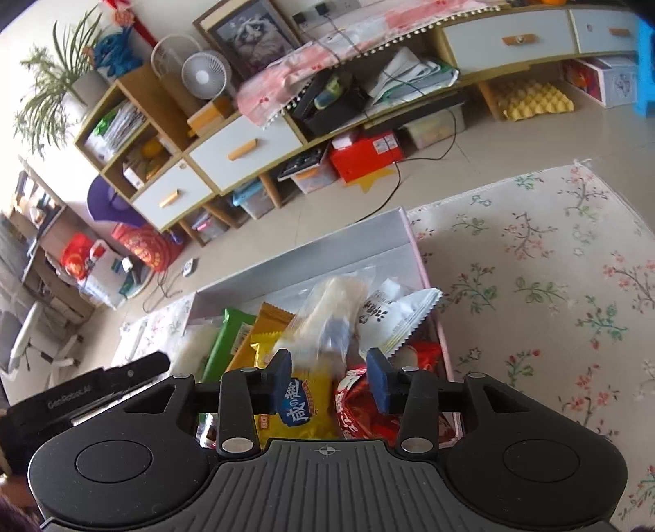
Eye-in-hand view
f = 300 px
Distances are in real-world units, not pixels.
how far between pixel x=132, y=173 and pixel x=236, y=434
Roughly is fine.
128 cm
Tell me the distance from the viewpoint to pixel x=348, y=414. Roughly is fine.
16 cm
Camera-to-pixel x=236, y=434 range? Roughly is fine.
6 cm
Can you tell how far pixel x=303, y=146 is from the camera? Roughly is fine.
91 cm
